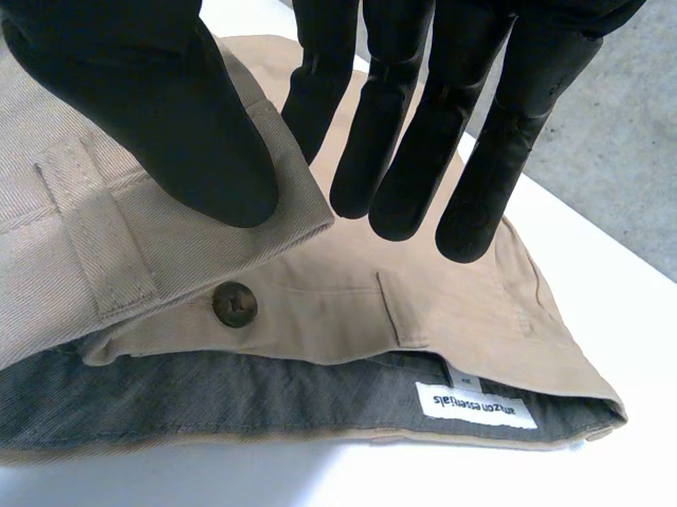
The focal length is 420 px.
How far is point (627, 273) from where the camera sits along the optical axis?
0.574 metres

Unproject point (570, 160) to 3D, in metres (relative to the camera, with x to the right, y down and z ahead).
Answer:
(0.376, -0.144, 0.659)

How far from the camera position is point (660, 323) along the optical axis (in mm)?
513

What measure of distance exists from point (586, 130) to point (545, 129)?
58mm

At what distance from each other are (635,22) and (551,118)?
154mm

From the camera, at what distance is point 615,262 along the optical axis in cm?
57.9

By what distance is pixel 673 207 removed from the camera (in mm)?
609

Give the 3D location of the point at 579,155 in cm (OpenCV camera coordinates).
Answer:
(38.5, -14.9, 65.1)

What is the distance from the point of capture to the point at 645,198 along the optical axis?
0.622m

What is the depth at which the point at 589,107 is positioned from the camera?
0.625 metres

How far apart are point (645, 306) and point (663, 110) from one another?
0.930 ft

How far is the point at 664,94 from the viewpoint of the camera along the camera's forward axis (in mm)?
577

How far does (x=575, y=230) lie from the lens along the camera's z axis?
1.968 ft

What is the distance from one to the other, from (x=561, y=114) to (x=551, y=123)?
0.057 feet

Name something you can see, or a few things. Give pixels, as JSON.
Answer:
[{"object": "buttoned waistband", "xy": [159, 260]}]
